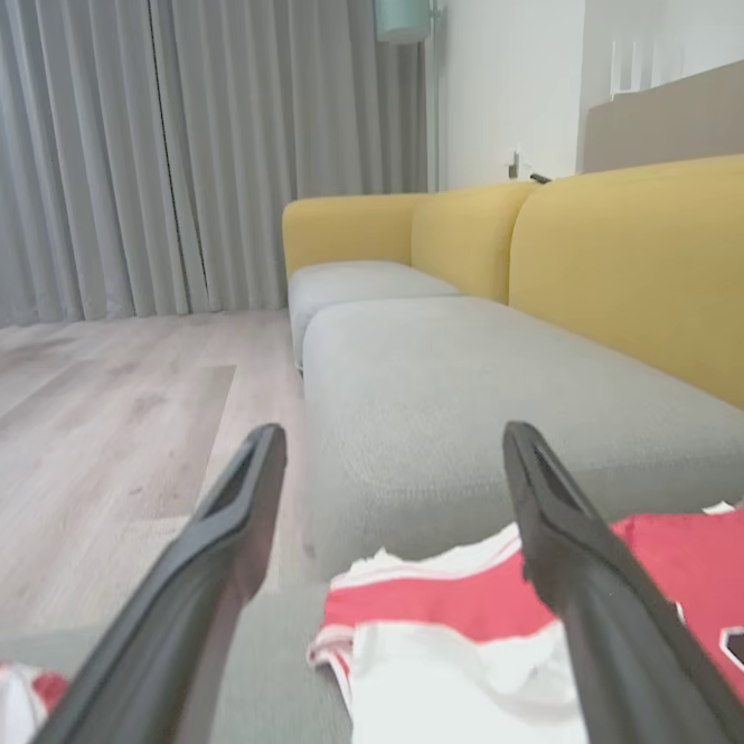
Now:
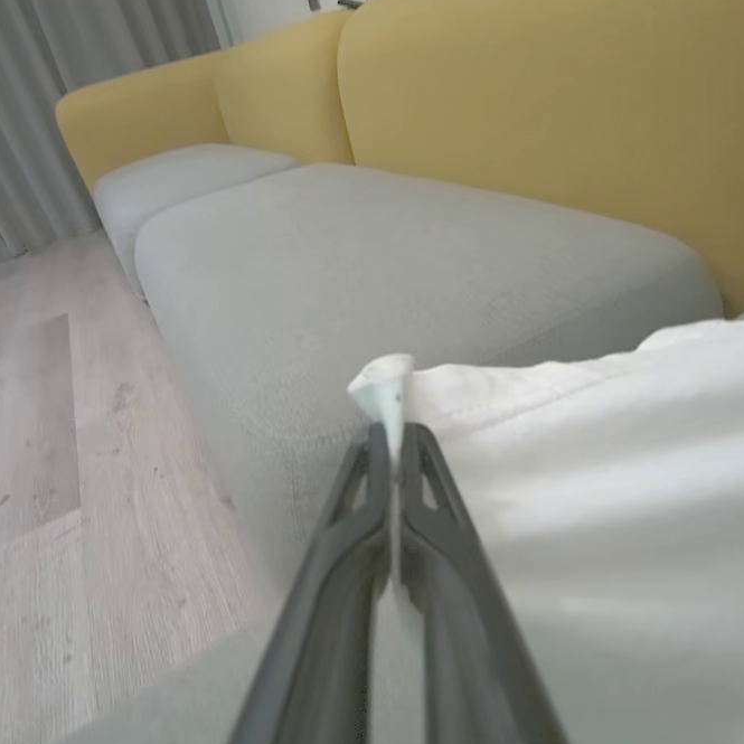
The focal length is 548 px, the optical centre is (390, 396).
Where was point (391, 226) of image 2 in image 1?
[514, 356]
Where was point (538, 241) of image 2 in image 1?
[635, 396]
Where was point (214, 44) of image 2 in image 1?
[423, 185]
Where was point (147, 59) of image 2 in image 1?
[366, 187]
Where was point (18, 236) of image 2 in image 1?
[220, 297]
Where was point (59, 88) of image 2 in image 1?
[292, 195]
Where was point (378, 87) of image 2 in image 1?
[543, 248]
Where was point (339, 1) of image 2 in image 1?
[532, 175]
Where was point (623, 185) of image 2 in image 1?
[733, 371]
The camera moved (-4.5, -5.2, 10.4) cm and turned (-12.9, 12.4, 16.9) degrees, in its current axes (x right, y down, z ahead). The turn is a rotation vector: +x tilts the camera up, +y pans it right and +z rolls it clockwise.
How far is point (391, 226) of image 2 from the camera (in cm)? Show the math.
Same point in image 1: (514, 356)
Lens distortion: small
Corrected for the turn = (514, 356) rotated by (12.9, -12.4, -16.9) degrees = (362, 213)
Disparity in x = 362 - 391 = -29 px
Pixels from centre = 362 - 390 = -28 px
Depth = (focal length * move right - pixels from centre * move ahead) / disparity = (548 * (-4.5) - (-28) * 10.4) / (-29) = (-2466 - (-291.2)) / (-29) = -2174.8 / (-29) = 75.0 cm
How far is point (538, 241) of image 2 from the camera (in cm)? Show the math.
Same point in image 1: (635, 396)
Lens distortion: small
Corrected for the turn = (635, 396) rotated by (12.9, -12.4, -16.9) degrees = (483, 223)
Disparity in x = 483 - 538 = -55 px
Pixels from centre = 483 - 390 = 93 px
Depth = (focal length * move right - pixels from centre * move ahead) / disparity = (548 * (-4.5) - 93 * 10.4) / (-55) = (-2466 - 967.2) / (-55) = -3433.2 / (-55) = 62.4 cm
